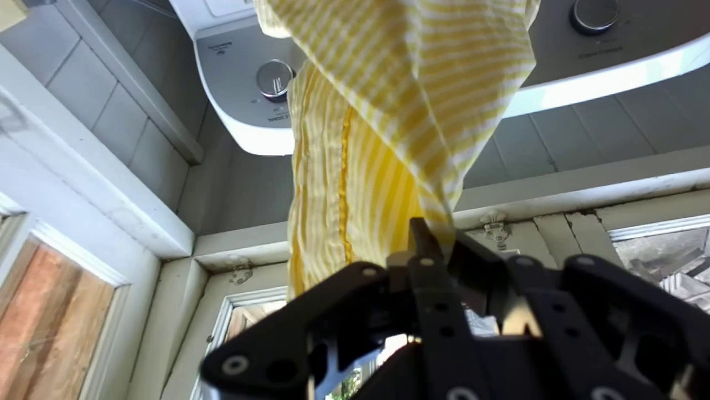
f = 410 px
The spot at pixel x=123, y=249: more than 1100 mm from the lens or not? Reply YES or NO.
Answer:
NO.
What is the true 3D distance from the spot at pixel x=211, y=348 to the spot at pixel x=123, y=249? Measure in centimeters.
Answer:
Approx. 21.1 cm.
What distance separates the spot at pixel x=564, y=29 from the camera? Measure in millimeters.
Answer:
Approx. 490 mm.
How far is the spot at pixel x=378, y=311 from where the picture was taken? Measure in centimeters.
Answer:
Approx. 12.1 cm.
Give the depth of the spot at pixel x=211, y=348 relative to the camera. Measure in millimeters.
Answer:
Approx. 665 mm.
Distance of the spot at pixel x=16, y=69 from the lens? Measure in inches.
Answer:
Approx. 18.2 in.
